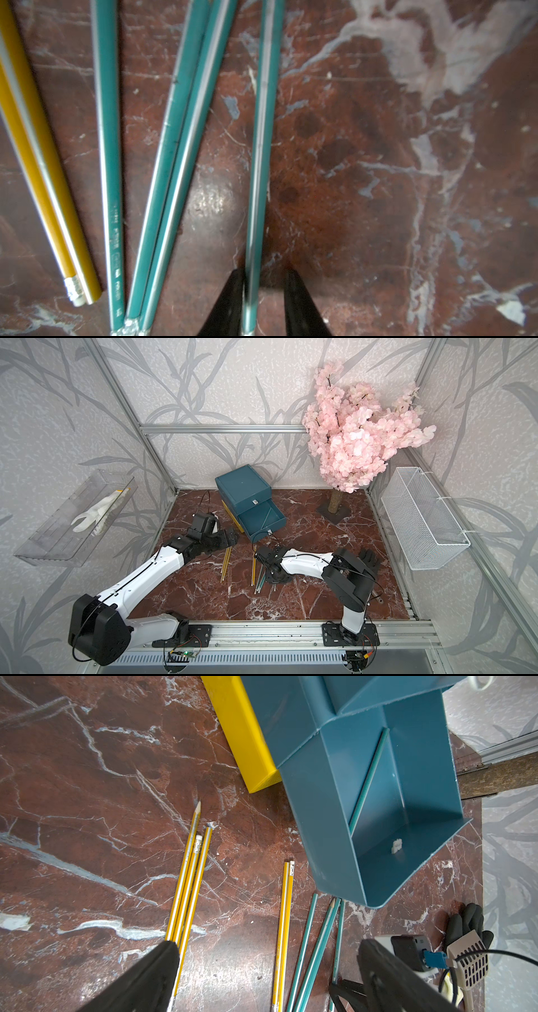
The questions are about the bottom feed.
Am I, at my fingertips, closer than 50 cm to the stored teal pencil at 370,774?
Yes.
